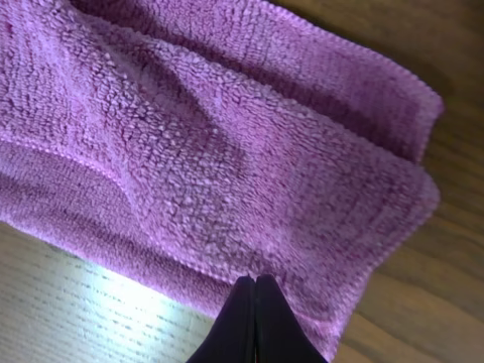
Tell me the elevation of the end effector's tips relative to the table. The tips are 47 millimetres up.
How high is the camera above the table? It's 135 millimetres up.
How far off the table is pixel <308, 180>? Its height is 17 millimetres.
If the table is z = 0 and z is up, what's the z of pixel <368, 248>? It's 19 millimetres up.
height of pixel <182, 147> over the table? It's 16 millimetres up.
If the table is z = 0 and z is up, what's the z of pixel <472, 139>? It's 0 millimetres up.
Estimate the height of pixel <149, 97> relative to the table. Its height is 15 millimetres.
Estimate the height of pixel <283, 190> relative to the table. It's 15 millimetres up.
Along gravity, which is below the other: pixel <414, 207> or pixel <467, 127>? It's pixel <467, 127>.
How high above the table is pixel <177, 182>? Its height is 16 millimetres.
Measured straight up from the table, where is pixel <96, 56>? Its height is 18 millimetres.
